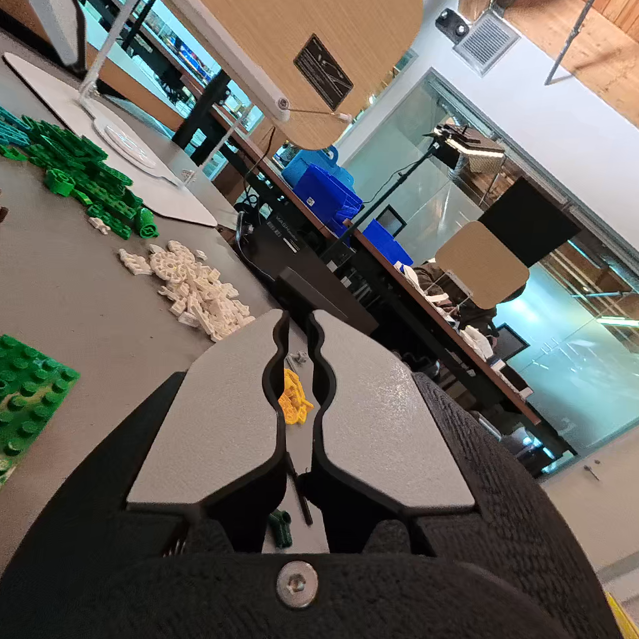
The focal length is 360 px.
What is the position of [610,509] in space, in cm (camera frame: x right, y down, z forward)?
(270.2, 179.7, 339.8)

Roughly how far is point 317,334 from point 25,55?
0.538 meters

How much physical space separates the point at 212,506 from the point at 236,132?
1.989 metres

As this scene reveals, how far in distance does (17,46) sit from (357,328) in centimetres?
53.5

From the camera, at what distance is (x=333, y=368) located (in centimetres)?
9.8

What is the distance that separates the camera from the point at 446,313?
192.6 centimetres

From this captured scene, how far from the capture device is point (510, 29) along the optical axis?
344.5 cm

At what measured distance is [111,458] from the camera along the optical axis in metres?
0.068

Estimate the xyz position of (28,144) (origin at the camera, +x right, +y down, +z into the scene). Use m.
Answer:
(-0.212, -0.125, 0.254)

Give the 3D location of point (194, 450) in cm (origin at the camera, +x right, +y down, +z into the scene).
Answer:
(-2.6, 2.8, 7.1)

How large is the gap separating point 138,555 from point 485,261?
1675 mm

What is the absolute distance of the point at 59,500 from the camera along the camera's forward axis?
0.060m

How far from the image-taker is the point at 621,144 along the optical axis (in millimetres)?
3246

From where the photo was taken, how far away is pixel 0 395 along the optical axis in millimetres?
116

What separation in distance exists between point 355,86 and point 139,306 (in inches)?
15.19

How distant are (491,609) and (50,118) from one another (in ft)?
1.499

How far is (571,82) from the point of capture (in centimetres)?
334.0

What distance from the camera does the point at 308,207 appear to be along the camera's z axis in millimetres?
1896
